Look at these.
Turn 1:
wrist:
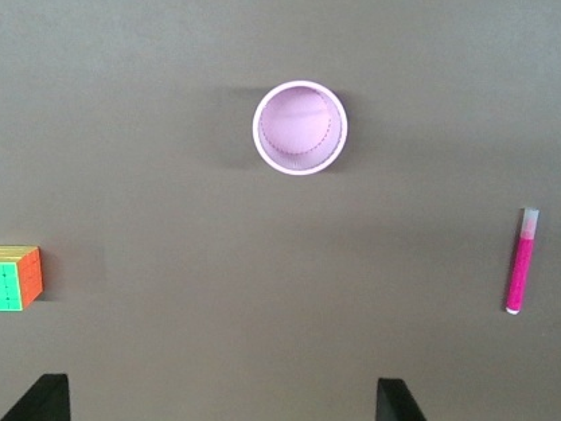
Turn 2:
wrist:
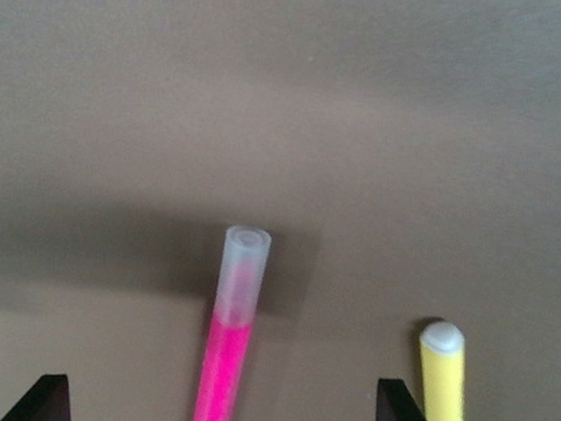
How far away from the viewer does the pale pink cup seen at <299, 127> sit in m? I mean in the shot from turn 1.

0.591 meters

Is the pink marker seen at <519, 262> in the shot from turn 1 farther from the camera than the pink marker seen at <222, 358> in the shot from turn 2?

Yes

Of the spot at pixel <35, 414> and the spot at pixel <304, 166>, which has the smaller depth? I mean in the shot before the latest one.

The spot at pixel <35, 414>

